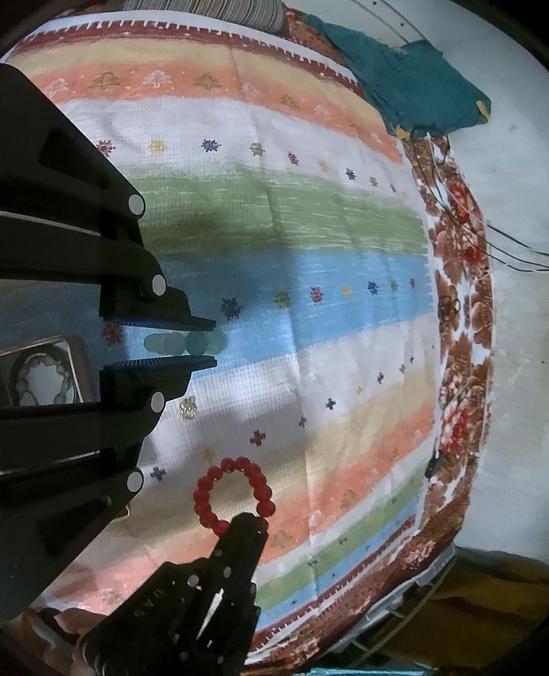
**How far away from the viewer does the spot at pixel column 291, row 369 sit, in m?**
0.288m

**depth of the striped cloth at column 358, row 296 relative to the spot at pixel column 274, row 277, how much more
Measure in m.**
0.073m

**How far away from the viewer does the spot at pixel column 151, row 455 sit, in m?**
0.213m

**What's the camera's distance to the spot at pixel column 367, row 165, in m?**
0.355m

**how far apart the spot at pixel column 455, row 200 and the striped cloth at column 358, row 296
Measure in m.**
0.568m

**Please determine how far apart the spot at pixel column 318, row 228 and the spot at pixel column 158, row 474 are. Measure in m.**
0.336m

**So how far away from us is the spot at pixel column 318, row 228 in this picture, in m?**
0.304m

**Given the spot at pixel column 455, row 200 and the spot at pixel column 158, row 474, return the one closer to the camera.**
The spot at pixel column 158, row 474

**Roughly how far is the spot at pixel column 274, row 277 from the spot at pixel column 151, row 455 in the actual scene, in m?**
0.222m

